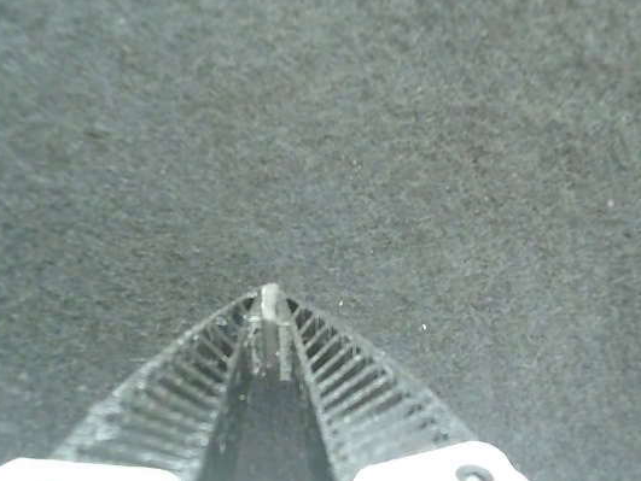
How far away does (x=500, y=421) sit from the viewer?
130 millimetres

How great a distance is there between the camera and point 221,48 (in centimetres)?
12.0

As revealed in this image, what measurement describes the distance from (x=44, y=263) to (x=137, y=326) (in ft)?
0.079

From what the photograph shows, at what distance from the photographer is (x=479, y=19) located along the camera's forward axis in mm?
123

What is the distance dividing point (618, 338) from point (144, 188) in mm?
116

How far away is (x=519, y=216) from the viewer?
127 millimetres

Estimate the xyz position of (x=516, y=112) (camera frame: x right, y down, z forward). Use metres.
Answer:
(0.045, -0.030, 0.125)

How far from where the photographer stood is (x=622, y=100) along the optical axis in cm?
12.6

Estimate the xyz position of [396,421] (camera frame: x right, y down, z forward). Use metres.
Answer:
(0.012, 0.029, 0.088)

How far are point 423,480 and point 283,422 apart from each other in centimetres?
5.6

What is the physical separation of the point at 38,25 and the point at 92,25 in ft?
0.037

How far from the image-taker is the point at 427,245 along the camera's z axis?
0.126 metres

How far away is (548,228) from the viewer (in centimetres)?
12.7

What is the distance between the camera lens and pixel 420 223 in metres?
0.126

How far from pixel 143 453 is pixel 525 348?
8.9 cm

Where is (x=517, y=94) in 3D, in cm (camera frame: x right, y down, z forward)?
(4.5, -3.4, 12.5)

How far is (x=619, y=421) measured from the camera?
0.429 feet

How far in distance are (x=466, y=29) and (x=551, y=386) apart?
0.086m
